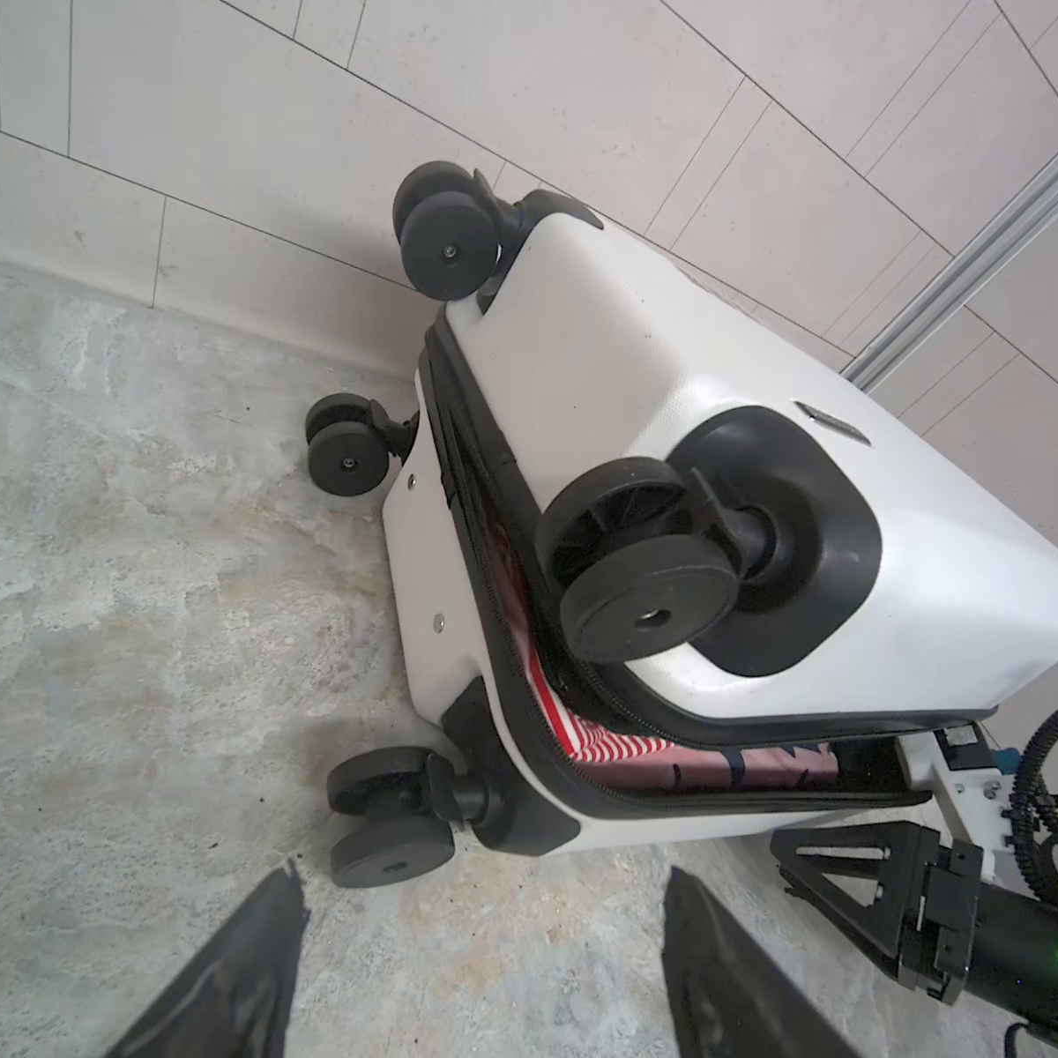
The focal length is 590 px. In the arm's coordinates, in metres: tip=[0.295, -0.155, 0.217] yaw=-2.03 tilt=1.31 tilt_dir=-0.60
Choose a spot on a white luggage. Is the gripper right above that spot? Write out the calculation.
White luggage: pixel (718, 383)
Going straight down, the gripper lands: below the image
Offset right in the image ≈ 0.073 m
Offset up in the image ≈ 0.151 m
Image right, in the arm's axes = (cos(yaw), sin(yaw)) = (cos(-2.03), sin(-2.03)) = (-0.443, -0.896)
Image up, in the arm's axes = (-sin(yaw), cos(yaw)) = (0.896, -0.443)
Move = offset right · image right + offset up · image up = 0.073 · (-0.443, -0.896) + 0.151 · (0.896, -0.443) = (0.103, -0.132) m
Target = tip + move = (0.295, -0.155) + (0.103, -0.132) = (0.398, -0.287) m
Distance to move = √(0.103² + (-0.132)²) = 0.167 m
Lined up (within 0.02 m)? 0.167 ≥ 0.02, so no
